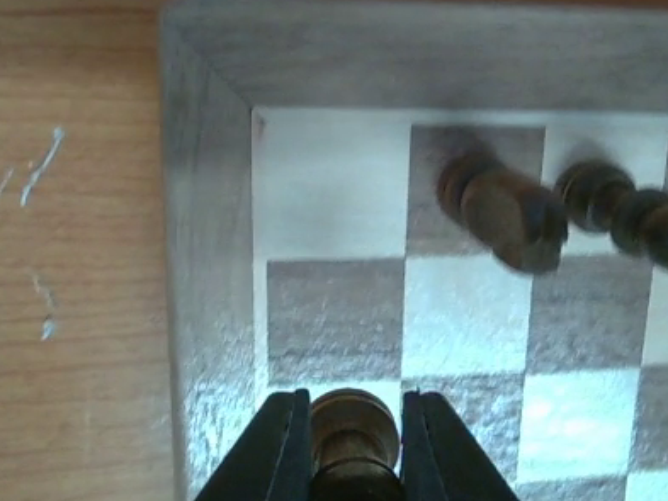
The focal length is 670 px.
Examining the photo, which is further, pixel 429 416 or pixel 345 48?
pixel 345 48

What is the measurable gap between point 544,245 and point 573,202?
3.6cm

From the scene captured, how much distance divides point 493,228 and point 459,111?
3.3cm

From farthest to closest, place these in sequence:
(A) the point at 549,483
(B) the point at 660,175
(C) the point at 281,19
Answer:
(A) the point at 549,483
(B) the point at 660,175
(C) the point at 281,19

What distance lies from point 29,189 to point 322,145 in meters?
0.073

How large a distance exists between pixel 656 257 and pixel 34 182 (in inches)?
5.37

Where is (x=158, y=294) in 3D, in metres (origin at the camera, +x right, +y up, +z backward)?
(-0.044, -0.011, -0.171)

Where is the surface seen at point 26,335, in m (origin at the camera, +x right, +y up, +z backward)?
(-0.077, -0.021, -0.170)

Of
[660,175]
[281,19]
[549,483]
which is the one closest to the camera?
[281,19]

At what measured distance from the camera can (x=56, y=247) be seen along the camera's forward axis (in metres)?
0.164

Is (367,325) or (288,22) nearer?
(288,22)

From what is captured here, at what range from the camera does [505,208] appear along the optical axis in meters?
0.115

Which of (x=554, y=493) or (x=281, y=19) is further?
(x=554, y=493)

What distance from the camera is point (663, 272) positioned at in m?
0.158

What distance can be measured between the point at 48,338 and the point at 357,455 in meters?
0.108

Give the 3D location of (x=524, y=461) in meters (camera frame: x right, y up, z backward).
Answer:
(0.048, -0.052, -0.169)

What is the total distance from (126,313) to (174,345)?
2.8 cm

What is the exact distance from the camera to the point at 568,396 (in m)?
0.165

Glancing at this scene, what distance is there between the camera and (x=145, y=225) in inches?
6.49

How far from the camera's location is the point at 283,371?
15.3 cm

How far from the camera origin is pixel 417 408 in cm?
8.6

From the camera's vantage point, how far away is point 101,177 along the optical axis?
0.160m

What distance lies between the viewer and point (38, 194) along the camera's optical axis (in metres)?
0.160
